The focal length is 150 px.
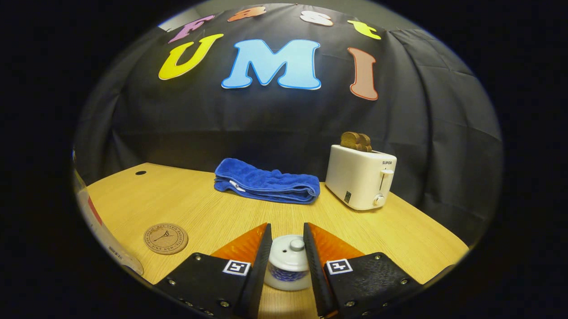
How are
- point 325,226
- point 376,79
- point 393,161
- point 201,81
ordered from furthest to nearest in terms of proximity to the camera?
point 376,79
point 201,81
point 393,161
point 325,226

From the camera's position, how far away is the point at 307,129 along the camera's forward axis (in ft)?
1.62

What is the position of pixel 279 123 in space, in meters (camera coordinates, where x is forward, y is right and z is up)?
(0.481, -0.017, 0.141)

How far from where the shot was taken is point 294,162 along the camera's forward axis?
0.52 m

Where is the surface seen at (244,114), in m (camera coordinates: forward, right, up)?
(0.462, -0.137, 0.179)

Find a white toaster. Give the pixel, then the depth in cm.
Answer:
[360,176], 30.4 cm

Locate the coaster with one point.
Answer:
(165,238)

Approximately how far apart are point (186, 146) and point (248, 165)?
27.4cm

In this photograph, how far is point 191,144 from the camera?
0.47 m

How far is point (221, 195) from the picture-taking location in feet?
1.15

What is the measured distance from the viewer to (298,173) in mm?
534

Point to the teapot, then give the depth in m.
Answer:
[287, 263], 0.092 m

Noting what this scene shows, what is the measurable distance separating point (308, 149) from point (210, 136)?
36.6 centimetres

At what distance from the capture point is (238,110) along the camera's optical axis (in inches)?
17.96

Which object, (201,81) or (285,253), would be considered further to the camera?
(201,81)

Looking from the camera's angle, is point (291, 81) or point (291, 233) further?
point (291, 81)

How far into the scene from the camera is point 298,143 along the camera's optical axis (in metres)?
0.51

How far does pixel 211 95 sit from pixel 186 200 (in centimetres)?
41.1

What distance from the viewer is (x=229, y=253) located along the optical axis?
0.08 m

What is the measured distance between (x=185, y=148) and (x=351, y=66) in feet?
2.62

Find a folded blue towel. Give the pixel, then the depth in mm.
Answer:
(267, 182), 424 mm
